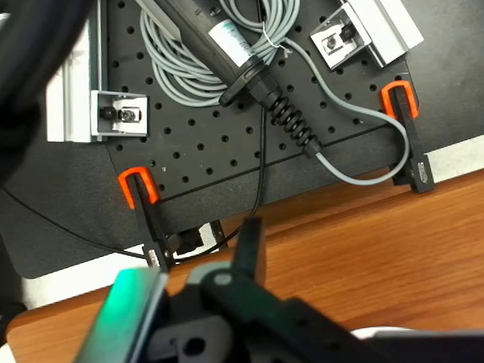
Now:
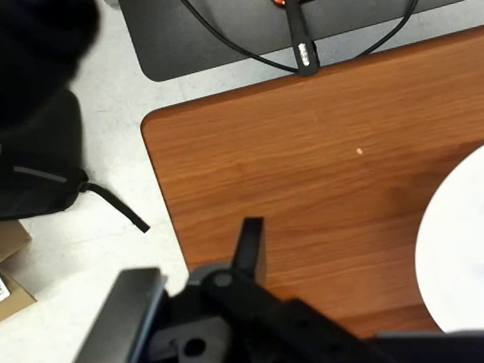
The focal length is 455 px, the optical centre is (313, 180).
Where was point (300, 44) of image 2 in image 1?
[149, 250]
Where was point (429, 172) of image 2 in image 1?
hidden
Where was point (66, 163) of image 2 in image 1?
[3, 299]
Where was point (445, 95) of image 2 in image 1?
[288, 287]
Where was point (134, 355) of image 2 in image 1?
on the gripper
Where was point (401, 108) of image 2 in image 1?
hidden
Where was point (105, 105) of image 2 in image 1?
hidden
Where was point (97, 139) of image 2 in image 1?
hidden
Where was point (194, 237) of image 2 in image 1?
out of view
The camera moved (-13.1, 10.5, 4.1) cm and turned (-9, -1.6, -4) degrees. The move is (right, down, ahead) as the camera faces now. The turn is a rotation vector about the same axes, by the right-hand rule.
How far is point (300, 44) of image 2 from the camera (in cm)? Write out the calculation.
Same point in image 1: (149, 250)
Lens distortion: small
With the camera's turn undone = (149, 250) rotated by (9, 1.6, 4) degrees = (163, 167)
Disparity in x = 163 - 300 = -137 px
Pixels from centre = 163 - 313 = -150 px
Depth = (focal length × move right - pixels from centre × move ahead) / disparity = (455 × (-13.1) - (-150) × 4.1) / (-137) = (-5960.5 - (-615)) / (-137) = -5345.5 / (-137) = 39.0 cm
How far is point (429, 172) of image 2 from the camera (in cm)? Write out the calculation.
Same point in image 1: hidden, so can't triangulate
Depth ≈ 41.6 cm
